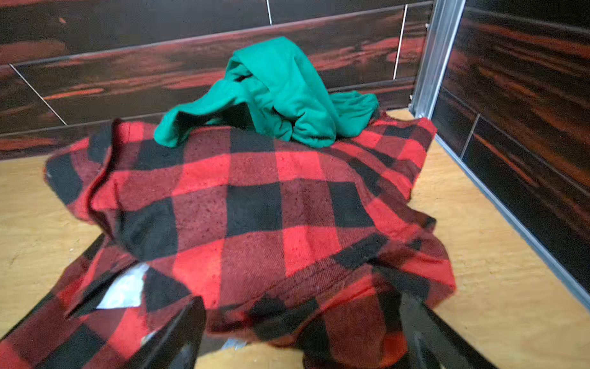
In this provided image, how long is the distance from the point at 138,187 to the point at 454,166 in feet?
1.148

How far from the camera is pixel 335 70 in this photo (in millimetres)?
402

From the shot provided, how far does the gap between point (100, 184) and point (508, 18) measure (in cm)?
45.8

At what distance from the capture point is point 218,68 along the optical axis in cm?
38.8

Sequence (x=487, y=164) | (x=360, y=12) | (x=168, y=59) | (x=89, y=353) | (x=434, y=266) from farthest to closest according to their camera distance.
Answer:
(x=168, y=59)
(x=360, y=12)
(x=487, y=164)
(x=89, y=353)
(x=434, y=266)

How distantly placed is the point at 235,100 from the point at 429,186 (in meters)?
0.242

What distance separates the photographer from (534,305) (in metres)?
0.170

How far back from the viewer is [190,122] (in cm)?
19.4

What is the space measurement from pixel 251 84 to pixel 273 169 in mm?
121

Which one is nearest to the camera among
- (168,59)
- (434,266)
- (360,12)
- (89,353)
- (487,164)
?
(434,266)

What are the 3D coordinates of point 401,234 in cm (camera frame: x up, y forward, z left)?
(-3.6, 16.8, -8.3)

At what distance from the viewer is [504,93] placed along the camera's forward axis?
0.900ft

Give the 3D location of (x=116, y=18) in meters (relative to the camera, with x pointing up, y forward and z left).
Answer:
(0.241, 0.333, 0.277)

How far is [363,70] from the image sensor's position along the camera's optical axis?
0.404m

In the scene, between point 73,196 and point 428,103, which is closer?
point 73,196

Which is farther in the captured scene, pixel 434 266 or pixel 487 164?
pixel 487 164

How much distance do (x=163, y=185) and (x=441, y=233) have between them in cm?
25.9

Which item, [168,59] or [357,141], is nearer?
[357,141]

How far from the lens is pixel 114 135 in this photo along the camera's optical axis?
180 mm

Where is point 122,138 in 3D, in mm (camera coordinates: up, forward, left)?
(36, 183, 146)

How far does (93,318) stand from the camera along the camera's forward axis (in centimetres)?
19.9

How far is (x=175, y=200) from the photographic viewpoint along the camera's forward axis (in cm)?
15.5

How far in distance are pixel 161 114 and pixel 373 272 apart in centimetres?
47.1
